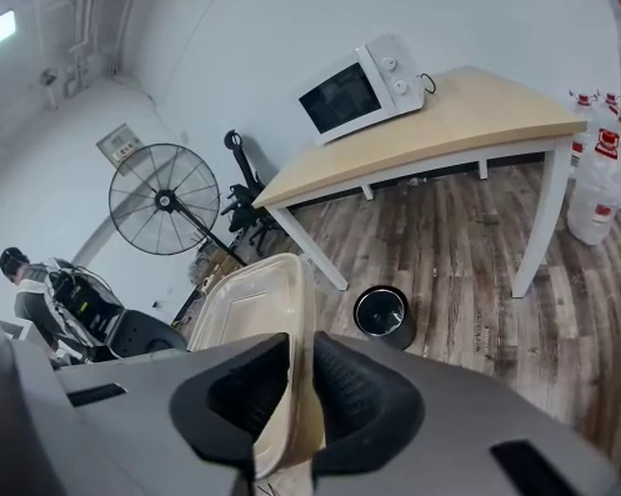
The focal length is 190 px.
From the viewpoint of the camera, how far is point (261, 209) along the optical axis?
1.973 m

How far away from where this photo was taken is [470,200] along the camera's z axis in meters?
1.073

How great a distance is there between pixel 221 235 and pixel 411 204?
2.392 metres

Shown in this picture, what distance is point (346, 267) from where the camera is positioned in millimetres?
1318

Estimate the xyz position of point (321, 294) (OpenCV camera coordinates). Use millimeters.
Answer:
(78, 316, 1285)

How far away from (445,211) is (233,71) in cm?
206.7

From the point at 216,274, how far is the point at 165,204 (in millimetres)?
1246

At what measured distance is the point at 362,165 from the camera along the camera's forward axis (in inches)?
17.83

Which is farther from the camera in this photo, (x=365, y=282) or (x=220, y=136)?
(x=220, y=136)

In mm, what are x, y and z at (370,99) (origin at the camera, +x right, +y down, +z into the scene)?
(207, -492, 524)

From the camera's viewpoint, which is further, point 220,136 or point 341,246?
point 220,136

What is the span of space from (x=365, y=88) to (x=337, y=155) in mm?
250

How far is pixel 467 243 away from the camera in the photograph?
929 millimetres

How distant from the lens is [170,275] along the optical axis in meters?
2.080

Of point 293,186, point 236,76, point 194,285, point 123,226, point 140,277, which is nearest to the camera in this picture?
point 293,186

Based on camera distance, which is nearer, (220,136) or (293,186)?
(293,186)

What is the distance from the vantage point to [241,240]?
2.704 meters

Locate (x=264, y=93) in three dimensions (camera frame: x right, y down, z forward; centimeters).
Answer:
(-38.5, -135.0, 134.2)

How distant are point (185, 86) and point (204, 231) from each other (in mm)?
1685

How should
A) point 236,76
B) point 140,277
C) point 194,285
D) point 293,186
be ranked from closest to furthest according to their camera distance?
point 293,186
point 236,76
point 140,277
point 194,285

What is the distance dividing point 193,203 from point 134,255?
1.355m

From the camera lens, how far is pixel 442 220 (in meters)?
1.119

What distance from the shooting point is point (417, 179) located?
1.451 m
